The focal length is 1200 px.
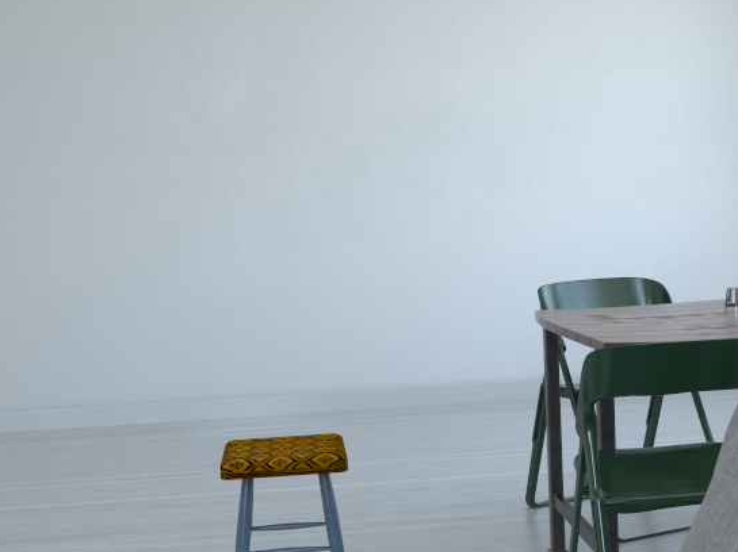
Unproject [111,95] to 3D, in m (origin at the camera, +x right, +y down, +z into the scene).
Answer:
(-1.63, -1.14, 7.71)

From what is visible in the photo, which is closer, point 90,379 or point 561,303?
point 561,303

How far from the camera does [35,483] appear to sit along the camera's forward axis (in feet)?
20.5

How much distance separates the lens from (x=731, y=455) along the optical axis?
2118 mm

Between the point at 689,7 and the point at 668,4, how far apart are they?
15 cm

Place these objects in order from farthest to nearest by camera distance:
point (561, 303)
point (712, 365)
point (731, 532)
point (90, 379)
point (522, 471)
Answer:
point (90, 379), point (522, 471), point (561, 303), point (712, 365), point (731, 532)

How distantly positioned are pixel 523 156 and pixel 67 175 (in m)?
2.94

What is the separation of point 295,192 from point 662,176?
244cm

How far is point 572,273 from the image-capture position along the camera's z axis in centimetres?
799

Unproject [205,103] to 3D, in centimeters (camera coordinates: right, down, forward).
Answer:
(-104, -110, 775)

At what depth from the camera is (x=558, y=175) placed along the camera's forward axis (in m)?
7.94

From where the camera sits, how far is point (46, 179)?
7719 mm

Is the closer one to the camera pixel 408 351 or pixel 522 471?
pixel 522 471

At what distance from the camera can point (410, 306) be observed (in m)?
7.93

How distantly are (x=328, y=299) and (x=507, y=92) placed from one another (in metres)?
1.79

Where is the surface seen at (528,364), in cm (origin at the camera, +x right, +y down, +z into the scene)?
(107, 59, 800)

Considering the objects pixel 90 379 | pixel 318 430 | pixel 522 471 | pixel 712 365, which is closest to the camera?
pixel 712 365

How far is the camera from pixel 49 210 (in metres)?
7.73

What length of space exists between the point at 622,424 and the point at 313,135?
2690mm

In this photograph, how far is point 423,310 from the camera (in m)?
7.93

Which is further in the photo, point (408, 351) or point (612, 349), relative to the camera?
point (408, 351)

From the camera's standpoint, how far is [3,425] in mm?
7768

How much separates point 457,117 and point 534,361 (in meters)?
1.71
